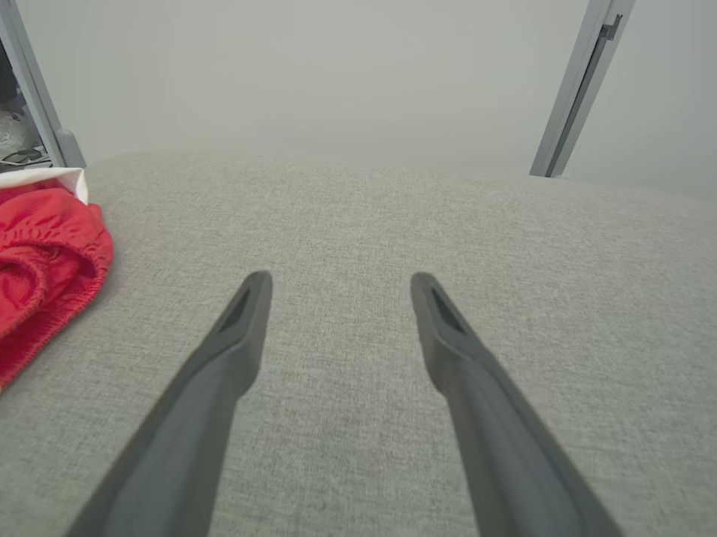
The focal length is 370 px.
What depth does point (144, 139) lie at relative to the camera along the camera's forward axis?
0.733m

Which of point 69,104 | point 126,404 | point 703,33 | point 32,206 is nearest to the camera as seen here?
point 126,404

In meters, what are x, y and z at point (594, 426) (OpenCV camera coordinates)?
(0.103, 0.070, 0.161)

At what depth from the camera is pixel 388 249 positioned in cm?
25.1

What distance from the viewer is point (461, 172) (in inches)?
14.95

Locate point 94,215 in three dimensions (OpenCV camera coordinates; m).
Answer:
(-0.191, -0.039, 0.259)

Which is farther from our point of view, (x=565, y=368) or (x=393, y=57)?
(x=393, y=57)

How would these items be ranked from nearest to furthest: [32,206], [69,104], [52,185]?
[32,206], [52,185], [69,104]

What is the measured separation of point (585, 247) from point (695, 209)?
181mm

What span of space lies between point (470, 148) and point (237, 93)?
1.416ft

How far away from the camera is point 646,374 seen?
0.591 feet

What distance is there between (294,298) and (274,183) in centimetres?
16.1

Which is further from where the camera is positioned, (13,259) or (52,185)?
(52,185)

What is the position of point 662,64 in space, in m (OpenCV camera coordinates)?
(0.468, -0.315, 0.541)

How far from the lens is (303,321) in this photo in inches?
7.84

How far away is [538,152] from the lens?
64.3 cm

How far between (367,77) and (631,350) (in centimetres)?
56.3

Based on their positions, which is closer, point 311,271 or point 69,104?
point 311,271

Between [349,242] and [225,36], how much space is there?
0.542m

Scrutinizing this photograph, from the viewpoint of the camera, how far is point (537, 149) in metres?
0.640

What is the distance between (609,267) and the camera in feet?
0.805

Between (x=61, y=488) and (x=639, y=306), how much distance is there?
0.301 metres

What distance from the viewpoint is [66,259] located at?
0.659ft
